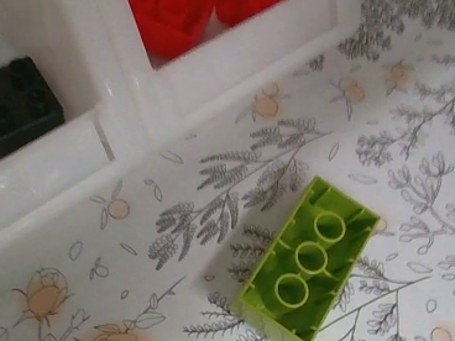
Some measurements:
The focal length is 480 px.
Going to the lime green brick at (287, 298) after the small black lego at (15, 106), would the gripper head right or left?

Right.

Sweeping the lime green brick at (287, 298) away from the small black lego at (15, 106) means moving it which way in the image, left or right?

Right.

